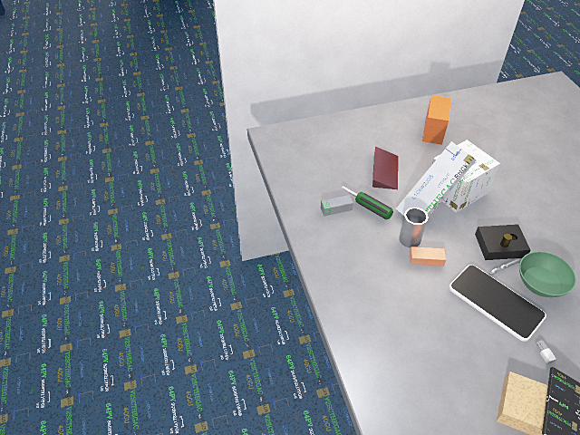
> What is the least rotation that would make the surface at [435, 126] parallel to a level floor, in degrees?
90 deg
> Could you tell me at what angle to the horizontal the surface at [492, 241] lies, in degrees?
0 deg
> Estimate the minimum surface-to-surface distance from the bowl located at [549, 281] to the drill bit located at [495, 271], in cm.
1.7 centimetres
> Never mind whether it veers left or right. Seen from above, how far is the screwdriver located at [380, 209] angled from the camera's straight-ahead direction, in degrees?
50 deg
